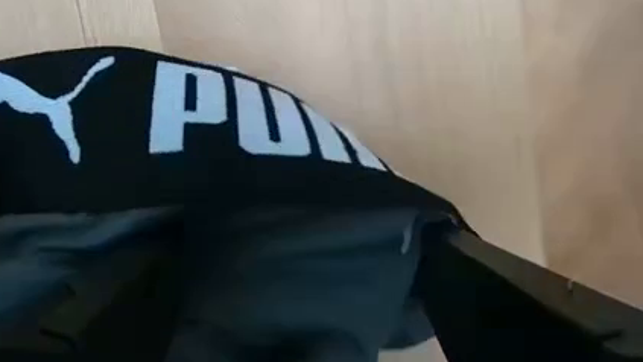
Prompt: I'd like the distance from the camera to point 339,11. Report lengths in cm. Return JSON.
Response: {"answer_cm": 13.1}

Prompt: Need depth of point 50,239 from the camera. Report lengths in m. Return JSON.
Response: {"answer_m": 0.087}

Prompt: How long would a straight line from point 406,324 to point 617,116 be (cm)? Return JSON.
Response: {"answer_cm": 8.8}

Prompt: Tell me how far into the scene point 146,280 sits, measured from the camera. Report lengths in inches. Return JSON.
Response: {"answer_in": 3.0}

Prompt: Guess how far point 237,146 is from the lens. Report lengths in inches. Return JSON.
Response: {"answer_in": 3.6}

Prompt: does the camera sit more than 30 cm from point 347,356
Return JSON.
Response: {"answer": false}

